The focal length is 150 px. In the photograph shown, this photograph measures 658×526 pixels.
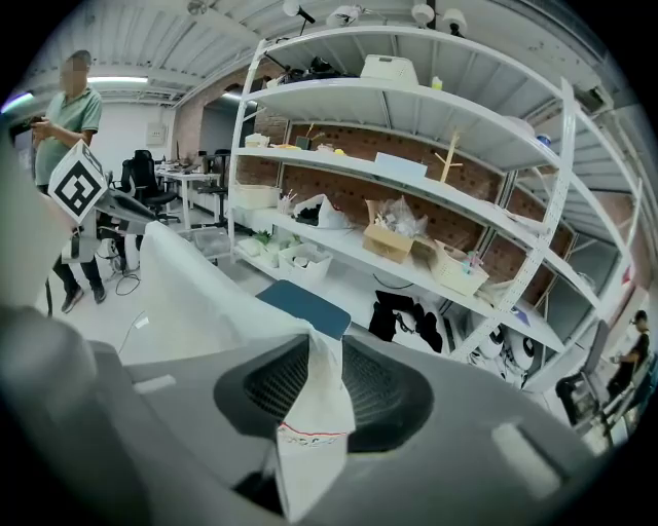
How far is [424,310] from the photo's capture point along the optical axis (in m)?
1.107

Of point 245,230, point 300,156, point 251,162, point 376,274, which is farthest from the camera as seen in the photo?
point 245,230

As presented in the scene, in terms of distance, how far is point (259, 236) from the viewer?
3.894ft

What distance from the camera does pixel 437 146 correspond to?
2.793 ft

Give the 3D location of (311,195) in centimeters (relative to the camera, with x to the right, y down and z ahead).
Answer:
(-15.0, -64.3, 147.7)

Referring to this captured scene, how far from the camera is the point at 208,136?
58.65 inches

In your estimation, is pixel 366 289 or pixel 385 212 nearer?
pixel 385 212

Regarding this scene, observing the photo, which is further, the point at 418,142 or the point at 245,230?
the point at 245,230

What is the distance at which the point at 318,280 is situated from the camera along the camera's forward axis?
1138mm

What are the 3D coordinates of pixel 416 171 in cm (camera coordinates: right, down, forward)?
(40.6, -39.9, 58.1)

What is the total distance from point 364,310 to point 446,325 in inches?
31.75

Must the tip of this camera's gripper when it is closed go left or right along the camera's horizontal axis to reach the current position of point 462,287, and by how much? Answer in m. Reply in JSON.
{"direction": "right", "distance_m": 0.651}

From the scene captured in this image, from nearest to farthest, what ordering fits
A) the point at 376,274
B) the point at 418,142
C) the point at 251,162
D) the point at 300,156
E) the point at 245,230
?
the point at 300,156 < the point at 418,142 < the point at 376,274 < the point at 251,162 < the point at 245,230

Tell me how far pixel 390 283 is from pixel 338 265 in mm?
504

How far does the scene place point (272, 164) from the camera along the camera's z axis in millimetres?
1526

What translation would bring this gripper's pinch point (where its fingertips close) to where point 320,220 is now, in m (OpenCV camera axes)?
(-0.026, -0.280, 0.761)

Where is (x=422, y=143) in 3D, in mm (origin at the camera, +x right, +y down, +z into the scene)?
(736, -897, 910)

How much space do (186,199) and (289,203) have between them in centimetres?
169.3

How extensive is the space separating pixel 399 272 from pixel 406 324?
1.531 feet

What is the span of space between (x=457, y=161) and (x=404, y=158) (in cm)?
41.3

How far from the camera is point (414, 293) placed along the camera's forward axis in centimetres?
127.2

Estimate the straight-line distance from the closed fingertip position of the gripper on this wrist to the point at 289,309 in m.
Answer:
0.523

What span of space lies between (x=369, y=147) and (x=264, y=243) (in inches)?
46.47

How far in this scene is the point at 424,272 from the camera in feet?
2.379

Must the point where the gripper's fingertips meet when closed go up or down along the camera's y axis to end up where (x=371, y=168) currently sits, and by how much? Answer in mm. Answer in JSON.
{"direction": "up", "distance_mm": 460}

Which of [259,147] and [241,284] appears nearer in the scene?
[259,147]

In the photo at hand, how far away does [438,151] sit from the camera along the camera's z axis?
87.9cm
